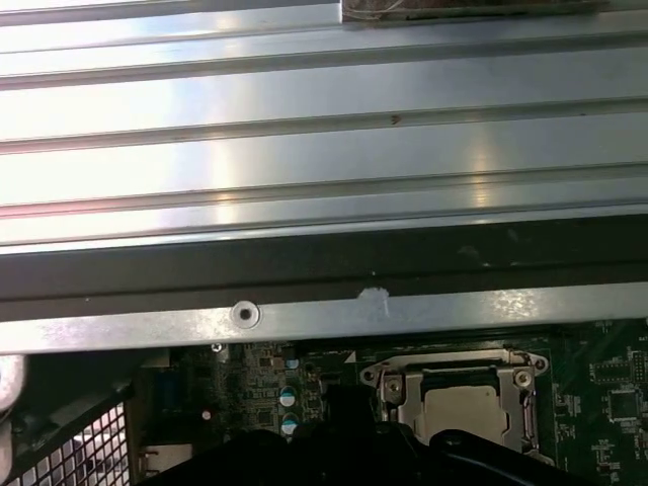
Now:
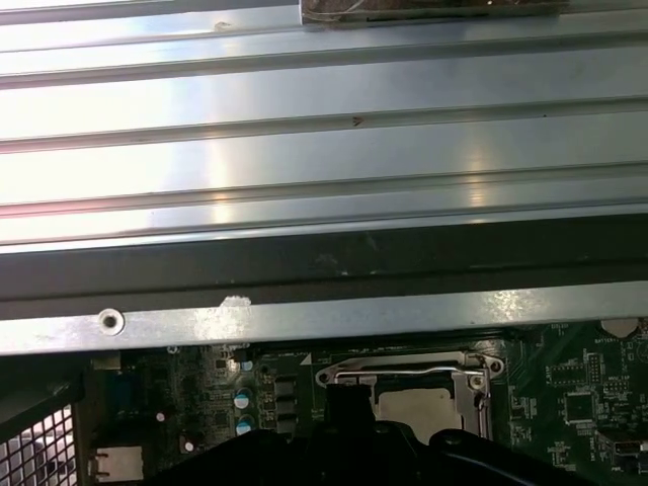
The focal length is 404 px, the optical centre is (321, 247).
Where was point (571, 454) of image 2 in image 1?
[615, 452]
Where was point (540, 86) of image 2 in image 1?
[579, 84]
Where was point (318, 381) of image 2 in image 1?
[363, 379]
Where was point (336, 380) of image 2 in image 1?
[382, 377]
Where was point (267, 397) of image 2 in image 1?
[312, 395]
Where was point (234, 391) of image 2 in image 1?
[278, 389]
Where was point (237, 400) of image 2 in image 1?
[283, 398]
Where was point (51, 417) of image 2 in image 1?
[107, 414]
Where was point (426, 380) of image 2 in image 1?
[472, 377]
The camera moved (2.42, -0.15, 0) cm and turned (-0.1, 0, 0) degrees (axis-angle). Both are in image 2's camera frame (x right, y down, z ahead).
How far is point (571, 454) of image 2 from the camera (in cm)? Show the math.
Same point in image 1: (615, 452)
Lens distortion: small
Without the rotation = (615, 452) rotated by (0.1, 0, 0) degrees = (615, 451)
Disparity in x = 615 - 571 = 44 px
Pixels from centre = 615 - 321 = 294 px
Depth = (focal length × move right - pixels from centre × move ahead) / disparity = (404 × 2.42 - 294 × 0) / 44 = (977.68 - 0) / 44 = 977.68 / 44 = 22.2 cm
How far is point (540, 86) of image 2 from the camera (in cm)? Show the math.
Same point in image 1: (579, 84)
Lens distortion: small
Without the rotation = (579, 84) rotated by (0.1, 0, 0) degrees = (579, 83)
Disparity in x = 579 - 540 = 39 px
Pixels from centre = 579 - 321 = 258 px
Depth = (focal length × move right - pixels from centre × move ahead) / disparity = (404 × 2.42 - 258 × 0) / 39 = (977.68 - 0) / 39 = 977.68 / 39 = 25.1 cm
